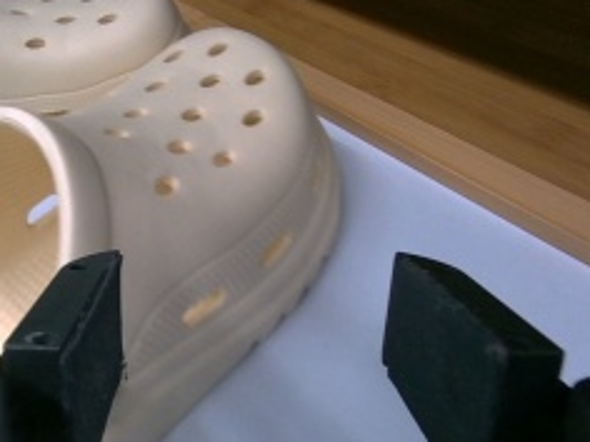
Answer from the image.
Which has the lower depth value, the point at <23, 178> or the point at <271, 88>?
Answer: The point at <23, 178>
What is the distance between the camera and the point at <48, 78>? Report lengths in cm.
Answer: 24.1 centimetres
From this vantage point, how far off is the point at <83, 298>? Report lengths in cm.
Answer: 7.8 centimetres
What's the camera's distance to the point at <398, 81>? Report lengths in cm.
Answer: 29.8 centimetres
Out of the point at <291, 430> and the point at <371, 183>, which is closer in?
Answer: The point at <291, 430>
